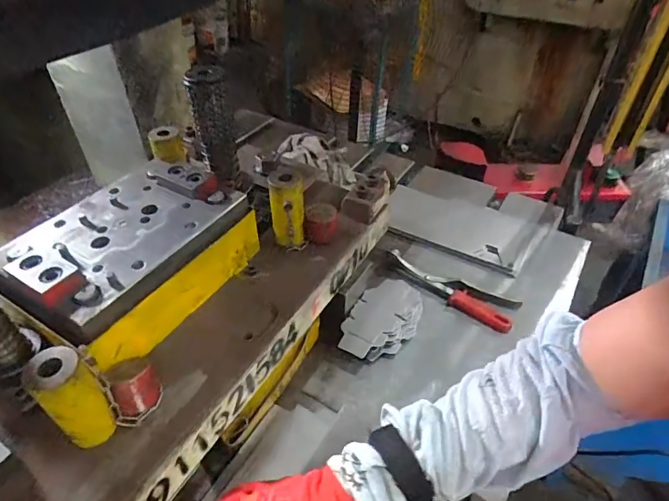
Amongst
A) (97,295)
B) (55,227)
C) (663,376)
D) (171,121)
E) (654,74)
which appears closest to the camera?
(663,376)

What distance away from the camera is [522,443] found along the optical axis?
0.334 metres

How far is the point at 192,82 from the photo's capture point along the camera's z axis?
19.19 inches

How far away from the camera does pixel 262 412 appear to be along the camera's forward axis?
524 mm

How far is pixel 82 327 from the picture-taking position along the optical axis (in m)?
0.390

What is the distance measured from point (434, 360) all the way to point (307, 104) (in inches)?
92.76

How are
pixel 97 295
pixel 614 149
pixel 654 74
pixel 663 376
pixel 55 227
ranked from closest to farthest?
pixel 663 376
pixel 97 295
pixel 55 227
pixel 654 74
pixel 614 149

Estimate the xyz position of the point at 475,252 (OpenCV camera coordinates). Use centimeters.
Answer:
(24.2, 0.4, 77.1)

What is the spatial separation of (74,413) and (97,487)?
68 mm

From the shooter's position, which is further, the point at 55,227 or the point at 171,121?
the point at 171,121

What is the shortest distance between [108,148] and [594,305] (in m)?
1.662

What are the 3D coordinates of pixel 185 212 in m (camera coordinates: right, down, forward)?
(-0.164, -0.042, 0.495)

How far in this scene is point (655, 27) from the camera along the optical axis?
2.322ft

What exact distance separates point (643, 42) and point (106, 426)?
36.29 inches

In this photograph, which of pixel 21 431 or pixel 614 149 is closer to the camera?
pixel 21 431

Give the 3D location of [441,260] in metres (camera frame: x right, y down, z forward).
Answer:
(0.179, 0.016, 0.751)

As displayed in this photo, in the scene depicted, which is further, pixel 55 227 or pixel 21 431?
pixel 55 227

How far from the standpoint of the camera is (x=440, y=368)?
604mm

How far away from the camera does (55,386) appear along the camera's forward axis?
1.090 ft

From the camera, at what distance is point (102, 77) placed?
90.5 cm

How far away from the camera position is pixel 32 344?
42.8 centimetres

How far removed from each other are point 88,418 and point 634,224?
1.755 meters

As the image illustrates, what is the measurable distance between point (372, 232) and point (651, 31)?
0.559 meters
